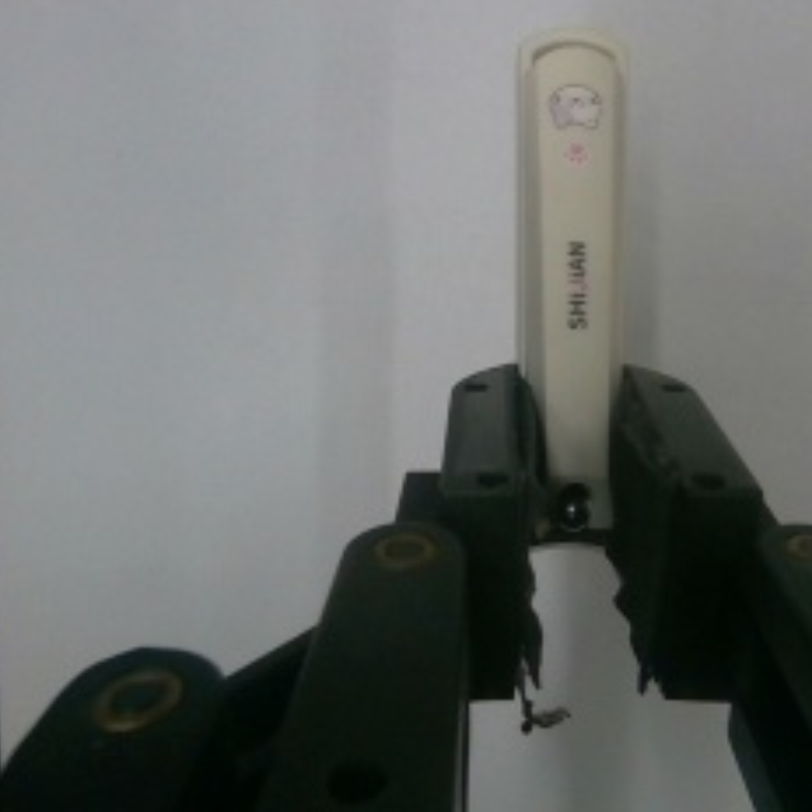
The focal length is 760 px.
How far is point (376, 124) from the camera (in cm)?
18.5
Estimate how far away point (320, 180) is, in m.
0.184
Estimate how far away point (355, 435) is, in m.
0.186
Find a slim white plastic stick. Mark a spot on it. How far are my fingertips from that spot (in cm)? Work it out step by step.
Where the fingertips would meet: pixel (552, 450), depth ≈ 11.2 cm
Slim white plastic stick: pixel (572, 61), depth ≈ 8.4 cm
Ahead = object depth - fingertip depth = 8.4 - 11.2 = -2.8 cm
Right of the fingertips ≈ 0.0 cm
Down from the fingertips ≈ -4.5 cm
Total distance = √(ahead² + right² + down²) = √((-2.8)² + 0.0² + (-4.5)²) = 5.3 cm
